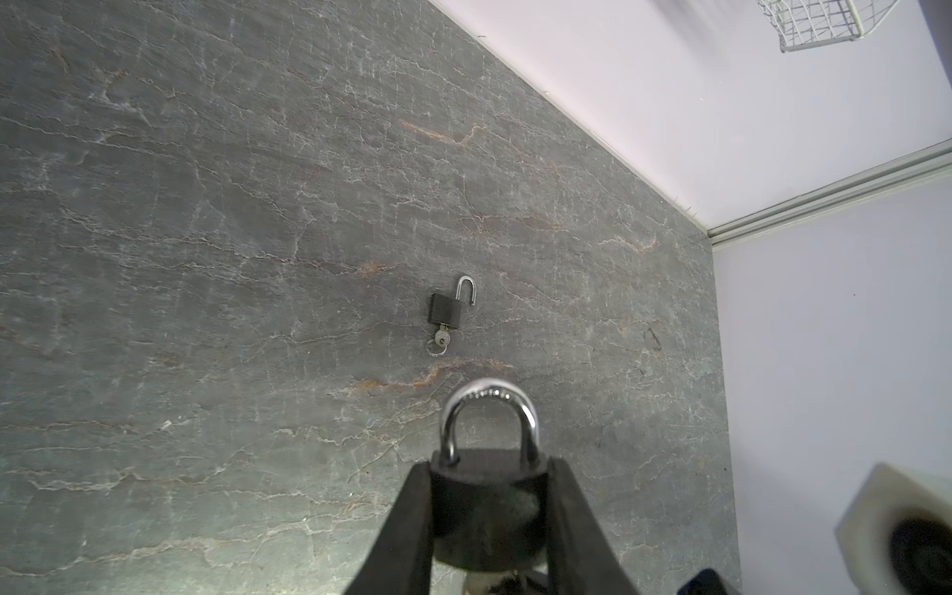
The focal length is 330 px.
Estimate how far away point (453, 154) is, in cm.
40.6
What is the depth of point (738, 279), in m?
0.71
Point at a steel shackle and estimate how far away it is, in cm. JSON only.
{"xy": [487, 387], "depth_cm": 8.6}
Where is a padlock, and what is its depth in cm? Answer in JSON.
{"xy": [487, 482], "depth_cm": 8.1}
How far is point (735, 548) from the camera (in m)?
0.54
